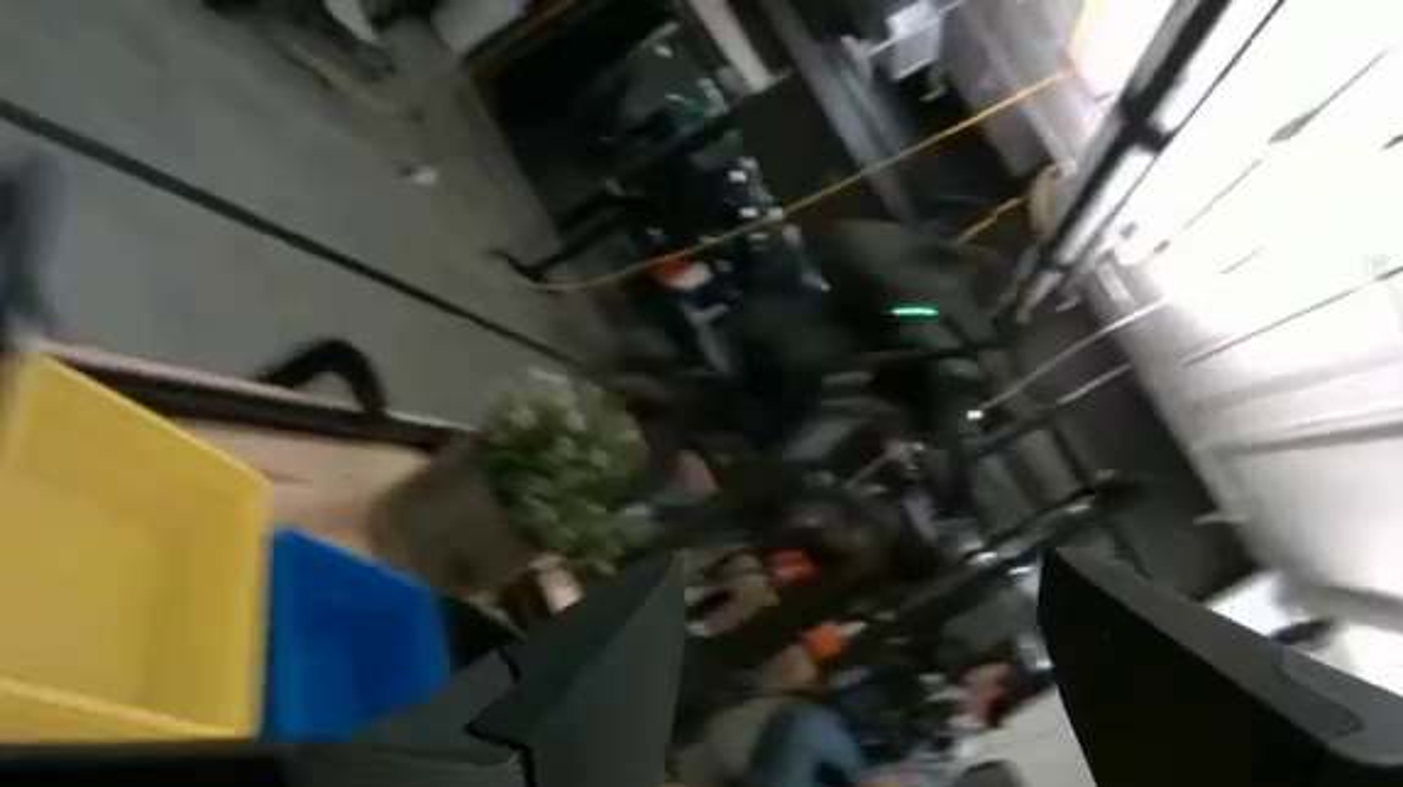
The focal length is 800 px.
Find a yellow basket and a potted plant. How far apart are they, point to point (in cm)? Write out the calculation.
Yellow basket: at (133, 509), depth ~ 38.2 cm
Potted plant: at (507, 504), depth ~ 65.6 cm
Offset in the image plane ~ 8.8 cm
Depth offset = 65.6 - 38.2 = 27.4 cm
Distance = sqrt(offset in the image plane**2 + depth offset**2) = sqrt(8.8**2 + 27.4**2) = 28.8 cm
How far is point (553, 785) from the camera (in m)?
0.06
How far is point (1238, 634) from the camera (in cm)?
7.8
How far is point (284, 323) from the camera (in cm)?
226.4
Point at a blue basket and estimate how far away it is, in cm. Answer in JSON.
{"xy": [355, 658], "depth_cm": 48.4}
